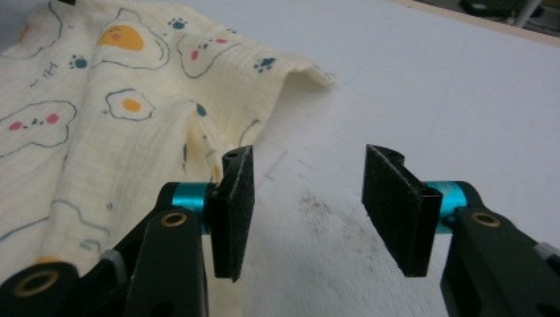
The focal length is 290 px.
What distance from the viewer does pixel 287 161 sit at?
18.3 cm

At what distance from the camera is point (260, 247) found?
0.482 ft

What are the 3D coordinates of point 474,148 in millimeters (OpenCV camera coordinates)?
(132, -6, 193)

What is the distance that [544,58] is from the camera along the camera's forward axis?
265 millimetres

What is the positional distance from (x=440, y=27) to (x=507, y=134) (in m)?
0.155

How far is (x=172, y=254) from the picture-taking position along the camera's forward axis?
0.058 metres

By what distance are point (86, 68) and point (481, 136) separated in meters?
0.307

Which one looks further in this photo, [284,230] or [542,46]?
[542,46]

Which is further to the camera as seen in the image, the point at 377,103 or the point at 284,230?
the point at 377,103

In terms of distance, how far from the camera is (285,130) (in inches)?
7.87

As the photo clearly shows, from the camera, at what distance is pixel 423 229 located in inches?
2.88

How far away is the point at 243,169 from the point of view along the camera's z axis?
93 millimetres

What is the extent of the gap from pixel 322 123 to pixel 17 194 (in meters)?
0.191

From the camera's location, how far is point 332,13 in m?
0.314

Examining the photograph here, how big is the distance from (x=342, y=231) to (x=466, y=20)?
0.315 m

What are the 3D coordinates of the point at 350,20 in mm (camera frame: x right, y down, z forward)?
(76, -147, 304)

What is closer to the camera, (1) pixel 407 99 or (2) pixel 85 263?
(2) pixel 85 263

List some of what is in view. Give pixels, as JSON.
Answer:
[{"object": "cloth", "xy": [99, 119]}]
